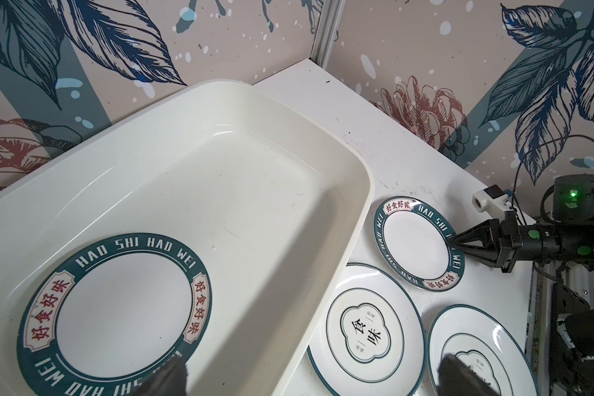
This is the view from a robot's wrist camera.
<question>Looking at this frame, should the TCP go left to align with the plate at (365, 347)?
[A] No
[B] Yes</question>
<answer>A</answer>
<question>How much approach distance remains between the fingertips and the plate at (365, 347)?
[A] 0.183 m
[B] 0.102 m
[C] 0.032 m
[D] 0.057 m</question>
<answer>A</answer>
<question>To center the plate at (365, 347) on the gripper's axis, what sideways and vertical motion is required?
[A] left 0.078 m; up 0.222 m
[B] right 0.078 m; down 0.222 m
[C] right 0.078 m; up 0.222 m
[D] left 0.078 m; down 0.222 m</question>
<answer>B</answer>
